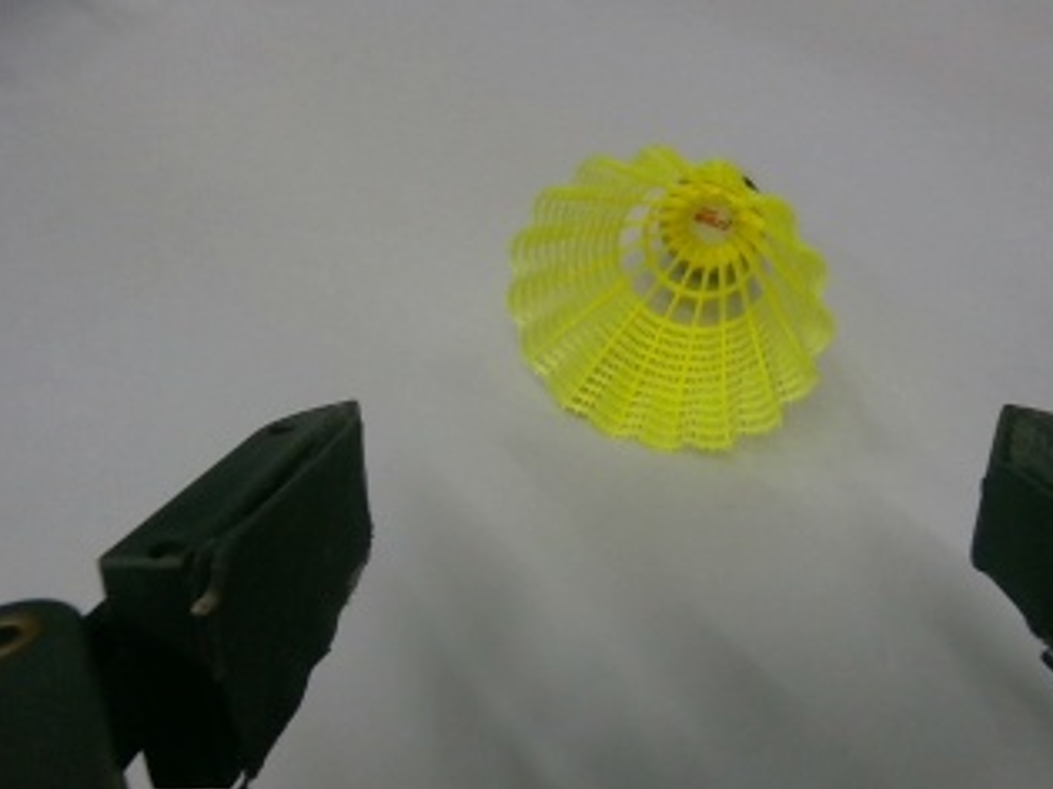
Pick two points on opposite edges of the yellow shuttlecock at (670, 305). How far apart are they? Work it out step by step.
True size ≈ 6.7 cm
Opposite edges: (670, 152), (670, 449)
Size in the image = 449 - 152 = 297 px
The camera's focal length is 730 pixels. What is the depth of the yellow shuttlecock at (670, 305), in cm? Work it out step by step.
Depth = focal length · true size / size in the image = 730 · 6.7 / 297 = 16.5 cm
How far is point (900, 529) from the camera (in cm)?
14.8
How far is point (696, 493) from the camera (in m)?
0.154
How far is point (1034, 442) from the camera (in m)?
0.081
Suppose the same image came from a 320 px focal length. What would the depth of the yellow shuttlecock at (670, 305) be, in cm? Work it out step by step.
Depth = focal length · true size / size in the image = 320 · 6.7 / 297 = 7.2 cm
